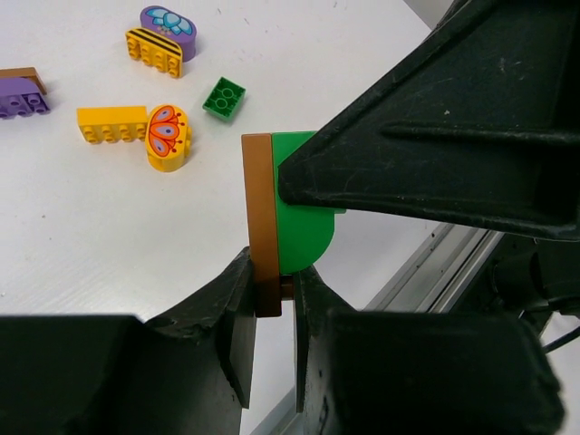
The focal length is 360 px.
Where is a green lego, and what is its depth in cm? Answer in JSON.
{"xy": [222, 103], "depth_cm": 40.2}
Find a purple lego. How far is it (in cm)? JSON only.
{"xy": [21, 97], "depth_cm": 33.3}
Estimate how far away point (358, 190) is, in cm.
10.7
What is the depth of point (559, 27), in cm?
8.4
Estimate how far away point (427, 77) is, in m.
0.094
